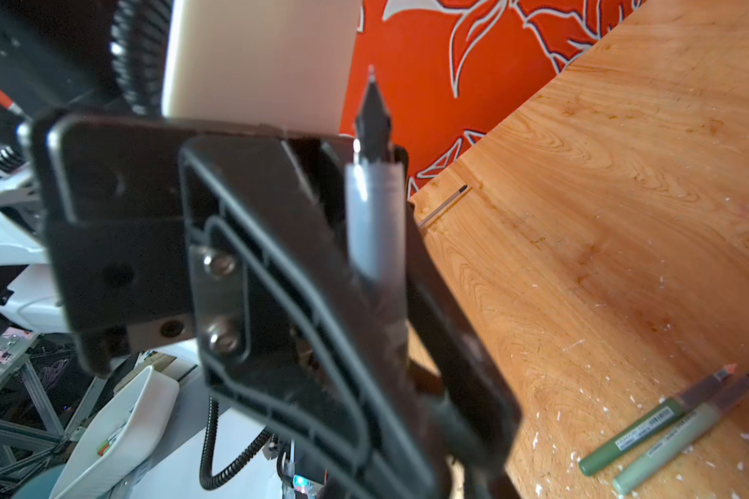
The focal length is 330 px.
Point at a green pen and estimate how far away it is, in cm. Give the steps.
Pixel: (681, 404)
Edge pixels: (581, 469), (735, 367)
Apparent size = sqrt((735 - 581)**2 + (469 - 367)**2) = 185 px
Physical size ~ 12.6 cm
Depth = focal length * physical size / apparent size = 330 * 12.6 / 185 = 22.5 cm
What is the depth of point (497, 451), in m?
0.07
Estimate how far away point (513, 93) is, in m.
0.63
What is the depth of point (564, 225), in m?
0.38
